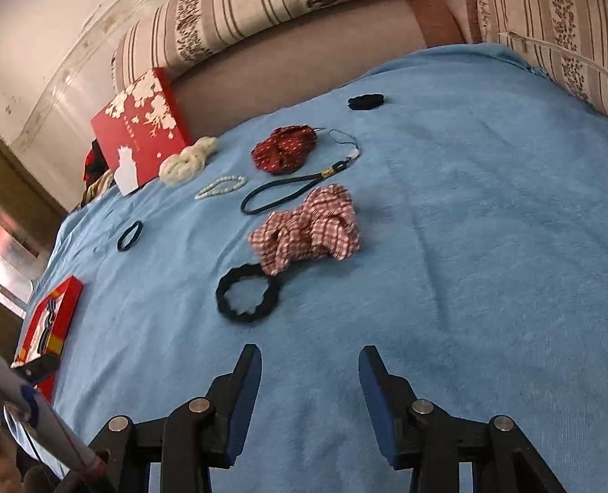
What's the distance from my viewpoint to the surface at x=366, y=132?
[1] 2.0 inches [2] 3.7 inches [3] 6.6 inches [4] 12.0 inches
[4]
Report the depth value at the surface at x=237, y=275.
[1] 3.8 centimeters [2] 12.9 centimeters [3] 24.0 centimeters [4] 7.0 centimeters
[3]
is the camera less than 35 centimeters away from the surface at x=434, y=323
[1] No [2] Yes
[2]
